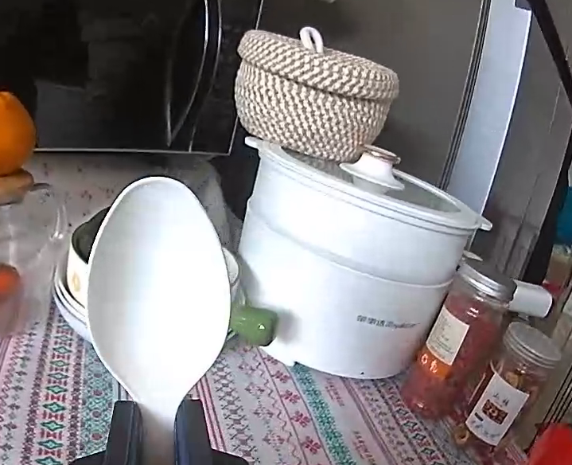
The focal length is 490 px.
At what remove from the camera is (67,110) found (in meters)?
0.496

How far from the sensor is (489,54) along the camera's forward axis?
64.9 cm

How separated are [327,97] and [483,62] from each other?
351 millimetres

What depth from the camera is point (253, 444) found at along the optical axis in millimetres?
338

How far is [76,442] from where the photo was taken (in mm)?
280

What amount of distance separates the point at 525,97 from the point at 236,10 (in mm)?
457

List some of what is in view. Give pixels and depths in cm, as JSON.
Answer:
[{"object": "large white spoon", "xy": [159, 288], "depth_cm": 13.7}, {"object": "microwave", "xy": [64, 41], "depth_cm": 45.9}]

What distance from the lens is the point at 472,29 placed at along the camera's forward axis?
65.9cm

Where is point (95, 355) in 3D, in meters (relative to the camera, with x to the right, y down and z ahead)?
(-0.157, 0.102, 0.375)

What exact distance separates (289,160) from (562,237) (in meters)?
2.767

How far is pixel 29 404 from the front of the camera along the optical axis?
0.961ft

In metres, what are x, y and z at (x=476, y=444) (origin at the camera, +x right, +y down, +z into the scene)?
(0.189, 0.186, 0.403)

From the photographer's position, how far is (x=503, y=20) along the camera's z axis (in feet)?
2.055

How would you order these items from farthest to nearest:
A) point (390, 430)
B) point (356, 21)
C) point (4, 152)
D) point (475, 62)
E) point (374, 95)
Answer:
point (356, 21) → point (475, 62) → point (374, 95) → point (390, 430) → point (4, 152)

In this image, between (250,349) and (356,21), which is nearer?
(250,349)

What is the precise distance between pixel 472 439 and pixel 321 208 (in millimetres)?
254

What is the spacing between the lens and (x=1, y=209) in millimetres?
341
